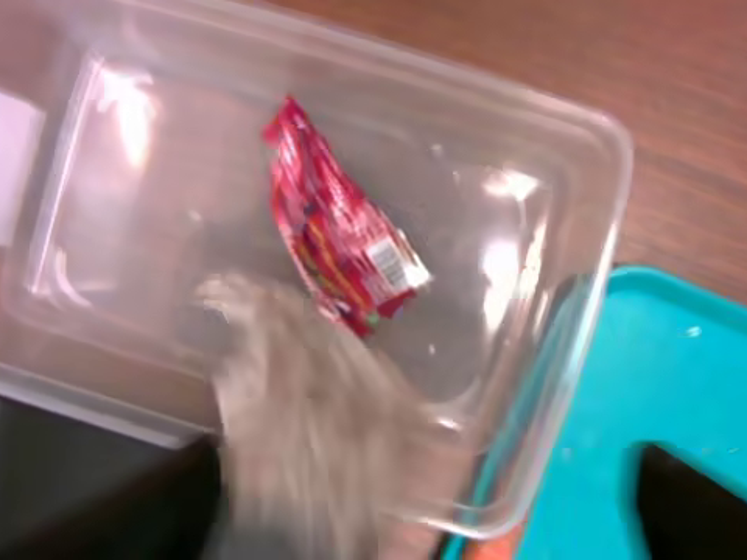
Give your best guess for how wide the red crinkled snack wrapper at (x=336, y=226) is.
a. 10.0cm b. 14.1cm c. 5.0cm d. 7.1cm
c
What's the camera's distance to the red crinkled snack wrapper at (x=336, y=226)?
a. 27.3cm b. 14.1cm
a
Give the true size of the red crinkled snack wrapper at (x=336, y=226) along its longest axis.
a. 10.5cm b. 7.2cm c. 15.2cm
a
